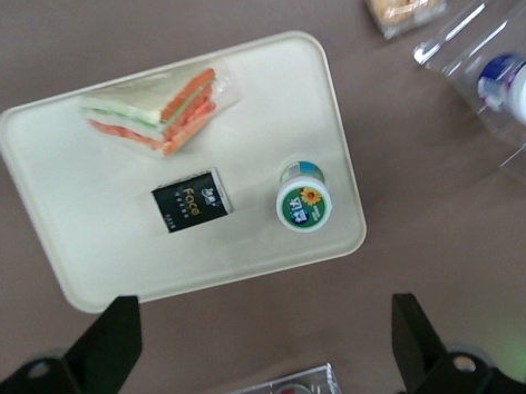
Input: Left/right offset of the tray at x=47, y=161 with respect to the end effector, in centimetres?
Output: The horizontal offset in the image from the tool tip to the tray at x=47, y=161 is 28 centimetres left.
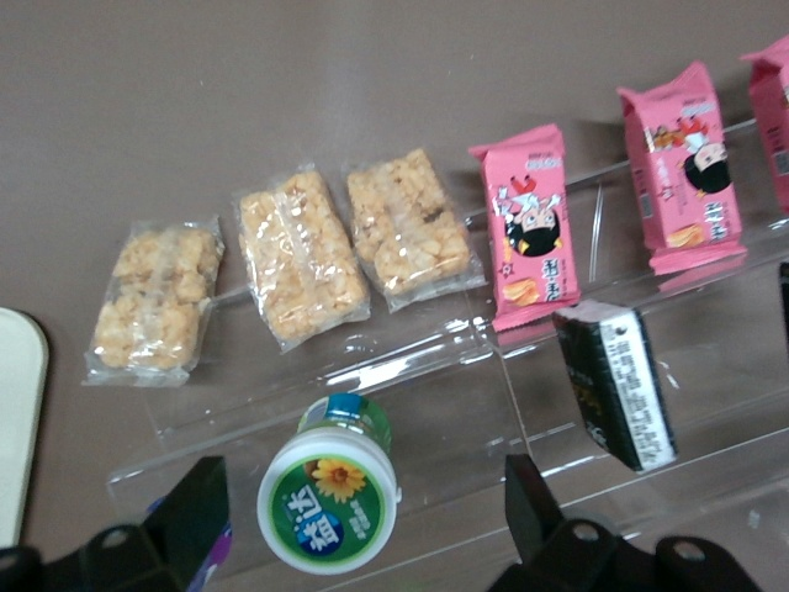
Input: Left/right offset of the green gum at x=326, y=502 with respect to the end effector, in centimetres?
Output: The horizontal offset in the image from the tool tip to the green gum at x=326, y=502 is 2 centimetres left.
